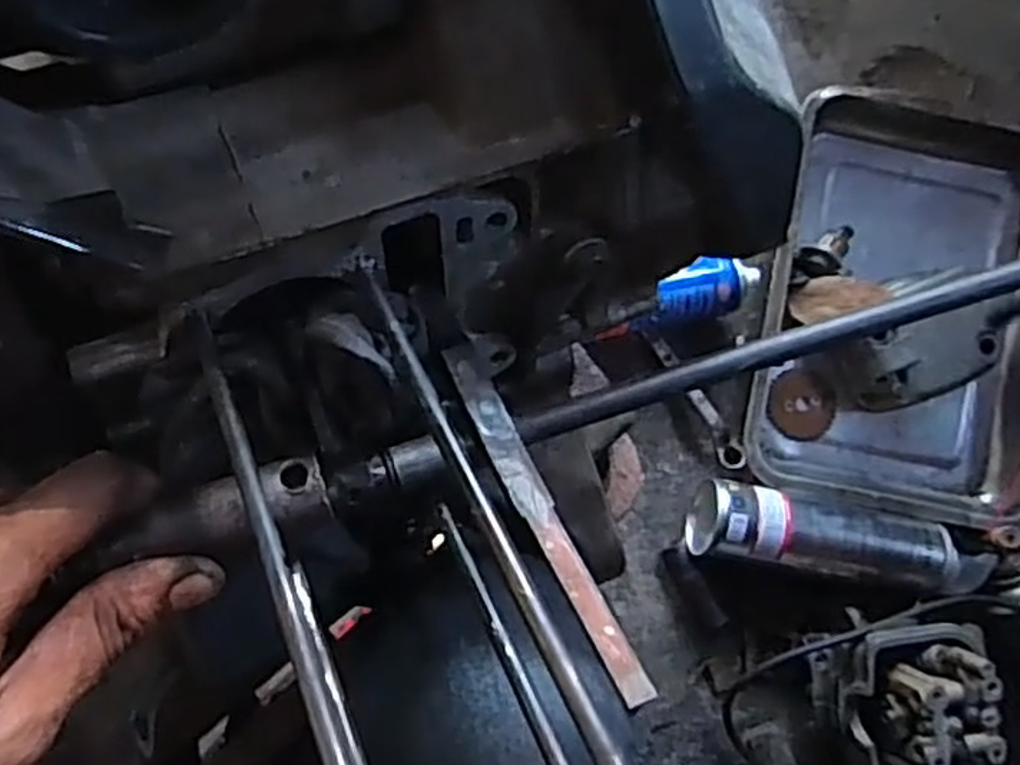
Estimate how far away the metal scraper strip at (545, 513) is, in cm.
24.7
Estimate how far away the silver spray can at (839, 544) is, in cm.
74.8
